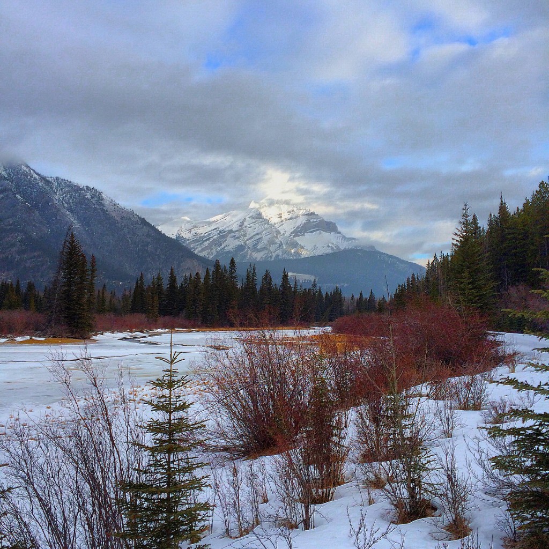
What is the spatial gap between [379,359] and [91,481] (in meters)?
8.41

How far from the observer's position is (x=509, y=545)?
3.95 m

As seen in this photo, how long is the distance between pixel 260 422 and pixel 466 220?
50.8 metres

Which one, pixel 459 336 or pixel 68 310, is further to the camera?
pixel 68 310

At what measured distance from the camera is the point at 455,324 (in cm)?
1997

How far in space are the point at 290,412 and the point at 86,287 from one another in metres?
52.9

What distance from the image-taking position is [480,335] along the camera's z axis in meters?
21.3

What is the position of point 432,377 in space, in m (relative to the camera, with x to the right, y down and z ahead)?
(4.77, 3.09, 12.31)

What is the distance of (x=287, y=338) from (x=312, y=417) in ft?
14.6

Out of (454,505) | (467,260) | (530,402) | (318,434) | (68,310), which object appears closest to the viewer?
(454,505)

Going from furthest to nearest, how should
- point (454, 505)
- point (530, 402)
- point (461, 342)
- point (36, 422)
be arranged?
point (461, 342) → point (36, 422) → point (530, 402) → point (454, 505)

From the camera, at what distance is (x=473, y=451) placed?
7.07 m

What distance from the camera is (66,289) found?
52.7m

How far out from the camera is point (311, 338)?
1197cm

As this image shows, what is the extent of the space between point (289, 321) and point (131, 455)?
5663 mm

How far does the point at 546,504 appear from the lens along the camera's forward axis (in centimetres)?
377

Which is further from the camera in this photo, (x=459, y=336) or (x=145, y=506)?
(x=459, y=336)

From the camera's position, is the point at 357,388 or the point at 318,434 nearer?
the point at 318,434

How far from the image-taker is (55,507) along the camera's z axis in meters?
4.49

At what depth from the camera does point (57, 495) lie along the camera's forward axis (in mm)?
4770

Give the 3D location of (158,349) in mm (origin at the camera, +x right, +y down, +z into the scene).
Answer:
(-10731, 6996, 38000)

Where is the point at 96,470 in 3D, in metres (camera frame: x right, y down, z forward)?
(-2.28, 2.50, 5.22)

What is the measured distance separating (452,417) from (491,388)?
21.1ft
